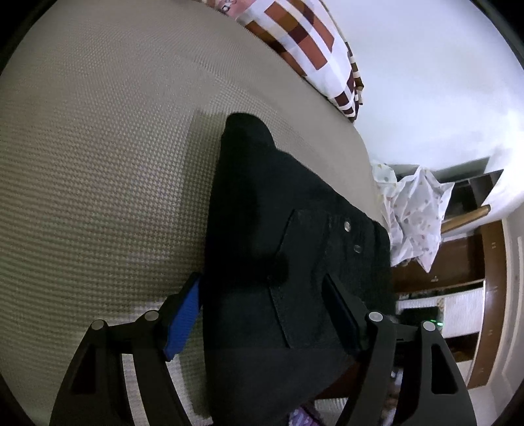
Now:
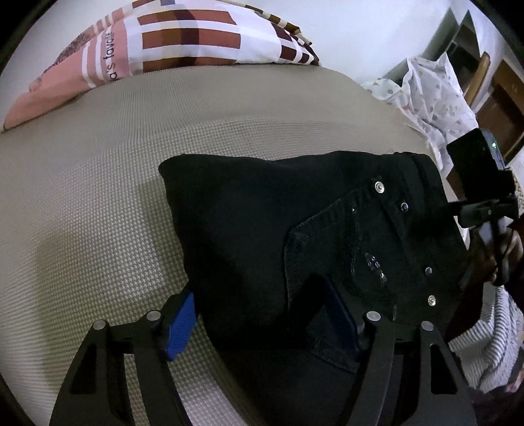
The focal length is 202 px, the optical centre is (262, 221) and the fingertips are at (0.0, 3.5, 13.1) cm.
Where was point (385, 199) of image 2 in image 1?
[348, 236]
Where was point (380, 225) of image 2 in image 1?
[339, 250]
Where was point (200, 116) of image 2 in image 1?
[264, 95]
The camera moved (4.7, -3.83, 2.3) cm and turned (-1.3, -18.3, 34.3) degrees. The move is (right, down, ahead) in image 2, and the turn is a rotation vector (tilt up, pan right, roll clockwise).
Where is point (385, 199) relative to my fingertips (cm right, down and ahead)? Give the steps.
Same point in image 1: (348, 236)
Lens distortion: too large to triangulate
Estimated depth ~ 13.5 cm
Right of the camera ~ 9.6 cm
Down from the camera ~ -1.7 cm
Offset = (right, down, depth) - fingertips = (9.6, -1.7, 13.5) - (0.0, 3.5, 13.1) = (9.6, -5.2, 0.4) cm
Between the fingers? no
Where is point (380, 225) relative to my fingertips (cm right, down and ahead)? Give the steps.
Same point in image 1: (339, 250)
Lens distortion: too large to triangulate
Estimated depth ~ 12.9 cm
Right of the camera ~ 8.6 cm
Down from the camera ~ 0.4 cm
Offset = (right, down, depth) - fingertips = (8.6, 0.4, 12.9) - (0.0, 3.5, 13.1) = (8.6, -3.1, -0.2) cm
Between the fingers? no
